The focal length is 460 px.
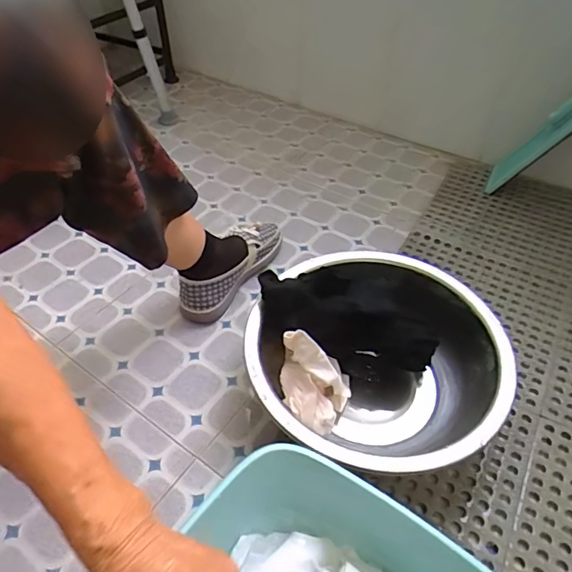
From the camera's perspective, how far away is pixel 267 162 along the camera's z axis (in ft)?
3.647

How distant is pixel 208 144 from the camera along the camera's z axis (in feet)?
3.893

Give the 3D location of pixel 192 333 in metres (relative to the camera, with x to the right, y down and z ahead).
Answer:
(-0.150, 0.075, 0.737)

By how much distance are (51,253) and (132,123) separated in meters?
0.471

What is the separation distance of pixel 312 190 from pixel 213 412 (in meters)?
0.559

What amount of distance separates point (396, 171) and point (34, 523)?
3.074ft

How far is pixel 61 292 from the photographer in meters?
0.796

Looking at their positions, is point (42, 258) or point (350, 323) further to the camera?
point (42, 258)

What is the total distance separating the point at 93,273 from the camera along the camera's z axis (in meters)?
0.824

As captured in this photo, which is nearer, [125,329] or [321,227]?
[125,329]

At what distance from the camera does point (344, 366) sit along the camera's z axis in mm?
648

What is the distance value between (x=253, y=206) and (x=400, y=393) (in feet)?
1.737

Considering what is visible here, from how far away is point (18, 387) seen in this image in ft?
0.994

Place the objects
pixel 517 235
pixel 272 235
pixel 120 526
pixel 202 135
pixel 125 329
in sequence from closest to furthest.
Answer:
pixel 120 526 < pixel 125 329 < pixel 272 235 < pixel 517 235 < pixel 202 135

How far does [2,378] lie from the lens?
29.7cm

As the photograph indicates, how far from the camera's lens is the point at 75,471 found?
30.4 cm

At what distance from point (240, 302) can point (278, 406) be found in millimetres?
287

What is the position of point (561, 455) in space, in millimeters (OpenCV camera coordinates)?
(346, 213, 595)

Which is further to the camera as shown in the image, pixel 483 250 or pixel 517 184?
pixel 517 184

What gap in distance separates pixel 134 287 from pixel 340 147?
64.4cm

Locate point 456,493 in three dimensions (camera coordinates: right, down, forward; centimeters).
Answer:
(20.3, 24.8, 56.2)

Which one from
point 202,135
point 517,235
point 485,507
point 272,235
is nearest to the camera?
point 485,507

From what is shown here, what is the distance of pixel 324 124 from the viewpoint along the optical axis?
4.111 feet
